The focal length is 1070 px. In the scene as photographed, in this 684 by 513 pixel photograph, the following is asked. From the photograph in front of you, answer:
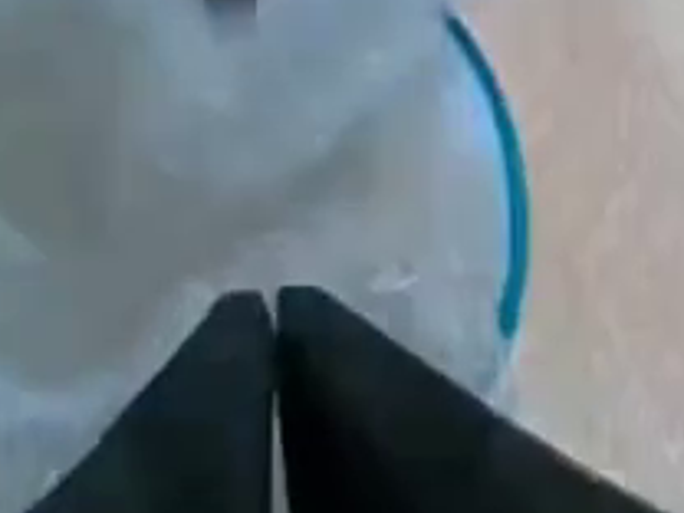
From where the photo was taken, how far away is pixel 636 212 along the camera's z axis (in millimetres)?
242

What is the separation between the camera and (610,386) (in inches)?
8.85

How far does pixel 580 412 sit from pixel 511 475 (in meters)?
0.154

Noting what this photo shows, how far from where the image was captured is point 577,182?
0.794 ft

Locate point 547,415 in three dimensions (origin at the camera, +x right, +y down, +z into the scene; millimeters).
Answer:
(39, 30, 220)

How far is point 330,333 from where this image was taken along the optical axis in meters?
0.095

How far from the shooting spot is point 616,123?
0.819ft

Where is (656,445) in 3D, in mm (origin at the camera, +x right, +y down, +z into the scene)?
(59, 36, 222)

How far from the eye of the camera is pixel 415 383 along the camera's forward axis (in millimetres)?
86

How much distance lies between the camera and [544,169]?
242 mm

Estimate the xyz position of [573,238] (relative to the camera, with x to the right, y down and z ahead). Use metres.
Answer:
(0.048, -0.004, 0.237)

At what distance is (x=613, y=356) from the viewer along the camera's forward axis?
22.7 cm

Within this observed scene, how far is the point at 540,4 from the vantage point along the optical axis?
0.851ft
